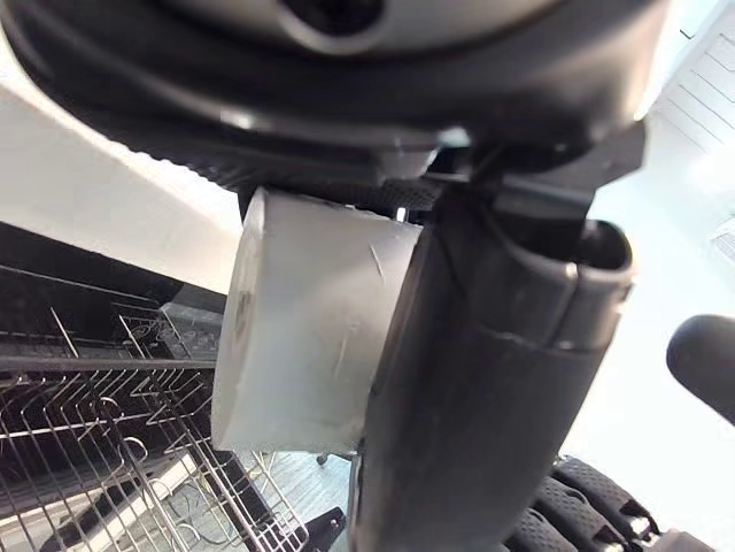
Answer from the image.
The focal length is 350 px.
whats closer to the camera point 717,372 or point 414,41 point 414,41
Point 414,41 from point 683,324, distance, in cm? ~9.1 cm
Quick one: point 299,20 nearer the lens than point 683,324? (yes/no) yes
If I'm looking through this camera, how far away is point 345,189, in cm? ~7.5 cm
